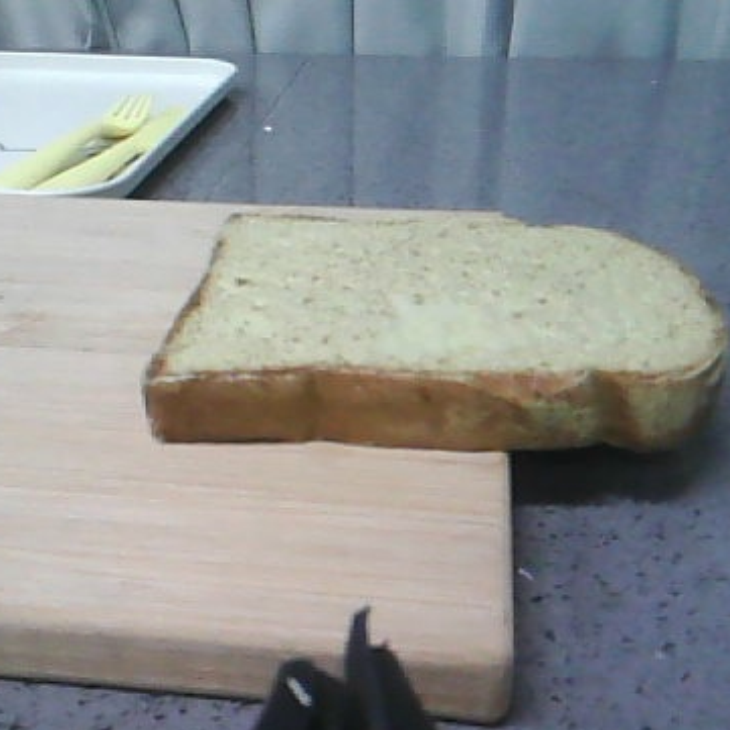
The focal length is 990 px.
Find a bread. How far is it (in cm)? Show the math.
Position in the image: (460, 330)
Endpoints: (170, 332), (724, 332)
Size in pixels = 724 − 170 = 554 px
Actual size ≈ 14.2 cm
Depth = focal length × actual size / size in pixels = 990 × 14.2 / 554 = 25.4 cm
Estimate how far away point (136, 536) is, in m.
0.213
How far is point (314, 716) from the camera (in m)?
0.096
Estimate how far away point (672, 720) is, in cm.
18.9
